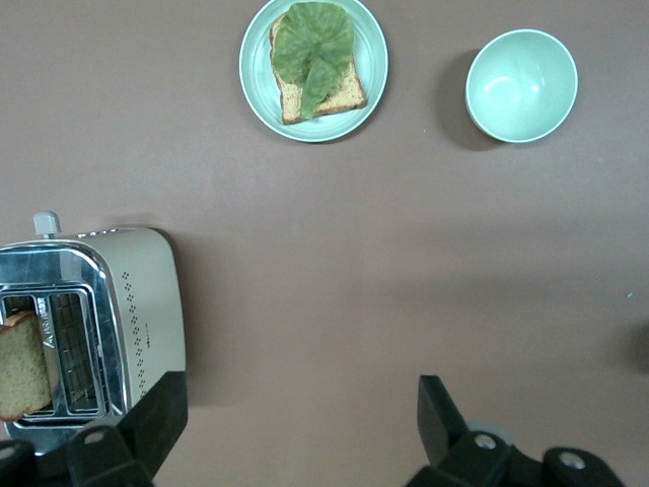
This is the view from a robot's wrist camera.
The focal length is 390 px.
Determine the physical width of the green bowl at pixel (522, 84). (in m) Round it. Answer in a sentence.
The real width of the green bowl at pixel (522, 84) is roughly 0.13 metres.
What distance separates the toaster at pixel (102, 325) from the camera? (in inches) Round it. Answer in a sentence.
The distance between the lens and the toaster at pixel (102, 325) is 17 inches.
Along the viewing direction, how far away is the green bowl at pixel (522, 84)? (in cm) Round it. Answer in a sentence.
The green bowl at pixel (522, 84) is at a depth of 52 centimetres.
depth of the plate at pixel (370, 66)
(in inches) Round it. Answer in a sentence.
The z-distance from the camera to the plate at pixel (370, 66) is 21 inches.
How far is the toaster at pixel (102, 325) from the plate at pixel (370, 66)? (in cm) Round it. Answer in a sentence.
The Euclidean distance from the toaster at pixel (102, 325) to the plate at pixel (370, 66) measures 46 centimetres.
